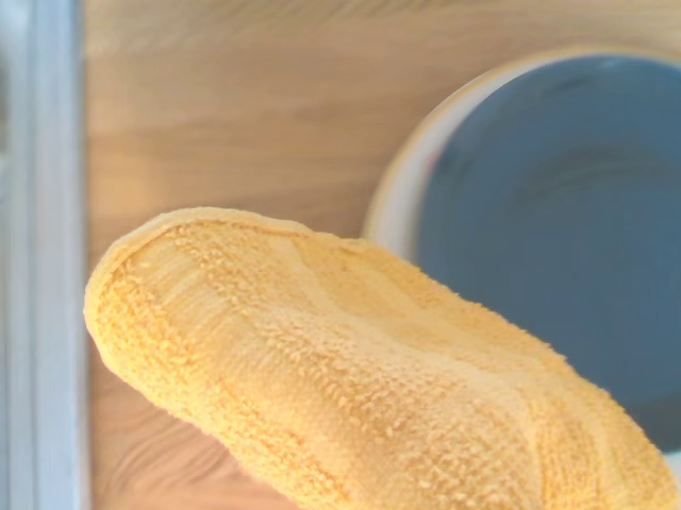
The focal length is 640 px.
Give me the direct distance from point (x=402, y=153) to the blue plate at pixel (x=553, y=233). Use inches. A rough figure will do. 4 inches
